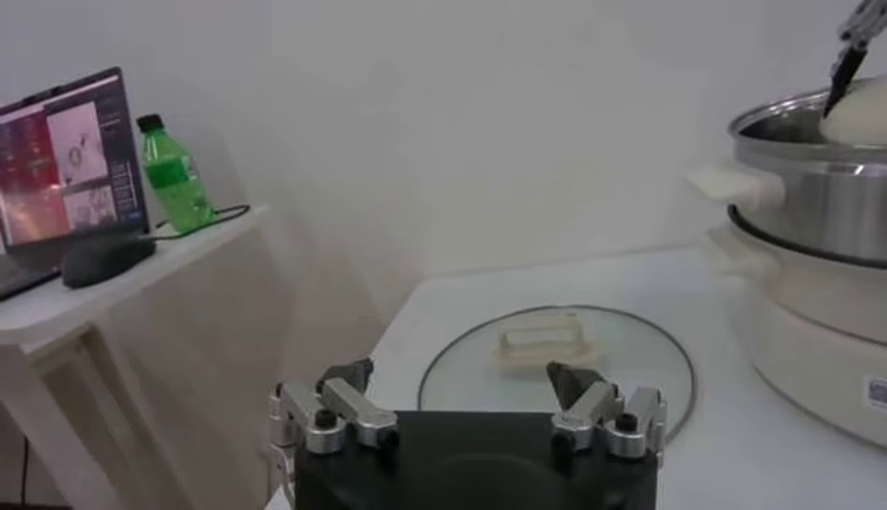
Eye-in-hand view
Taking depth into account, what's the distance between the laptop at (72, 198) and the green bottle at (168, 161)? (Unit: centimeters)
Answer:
27.2cm.
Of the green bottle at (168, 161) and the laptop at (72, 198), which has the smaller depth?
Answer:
The green bottle.
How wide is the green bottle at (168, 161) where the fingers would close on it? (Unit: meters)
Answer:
0.064m.
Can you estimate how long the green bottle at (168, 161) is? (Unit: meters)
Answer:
0.165m.
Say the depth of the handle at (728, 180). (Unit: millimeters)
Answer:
339mm.
